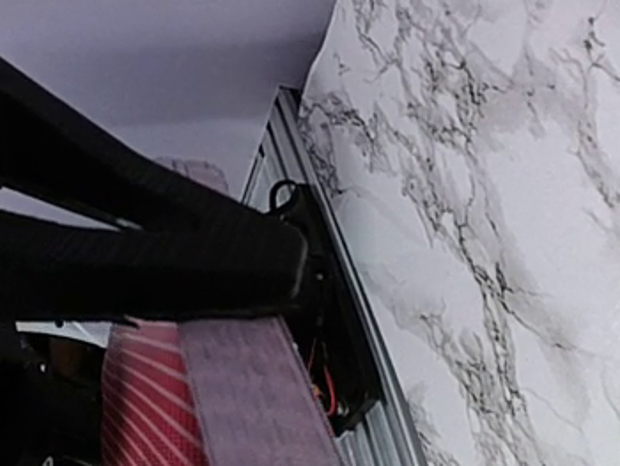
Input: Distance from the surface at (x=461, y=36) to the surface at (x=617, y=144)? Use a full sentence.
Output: The straight-line distance between the surface at (x=617, y=144) and the surface at (x=461, y=36) is 5.0 inches.
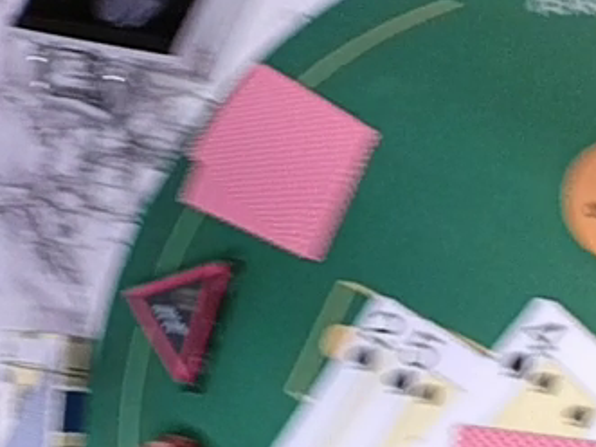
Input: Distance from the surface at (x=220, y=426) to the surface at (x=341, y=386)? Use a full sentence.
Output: The straight-line distance between the surface at (x=341, y=386) and the surface at (x=220, y=426) is 2.6 inches.
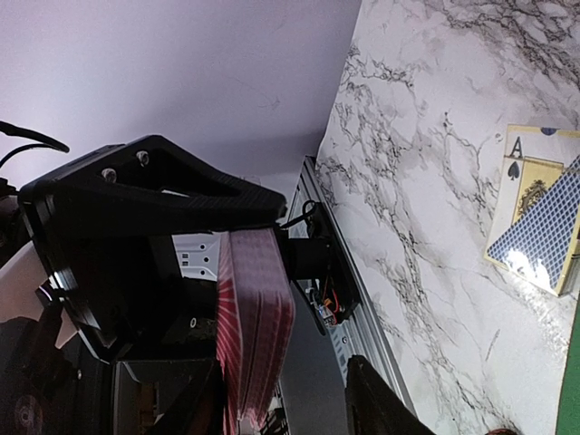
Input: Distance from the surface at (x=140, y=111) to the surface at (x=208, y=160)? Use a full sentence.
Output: The straight-line distance between the surface at (x=208, y=160) and the surface at (x=140, y=111) is 6.4 inches.
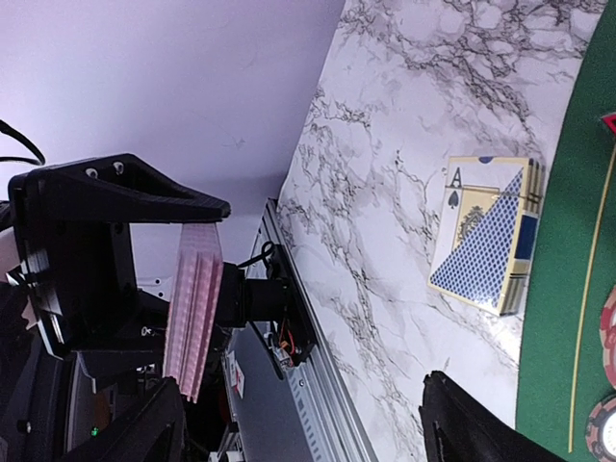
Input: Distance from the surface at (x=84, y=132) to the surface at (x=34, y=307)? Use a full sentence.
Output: The straight-line distance between the surface at (x=34, y=307) and the surface at (x=84, y=132) is 18.1 inches.
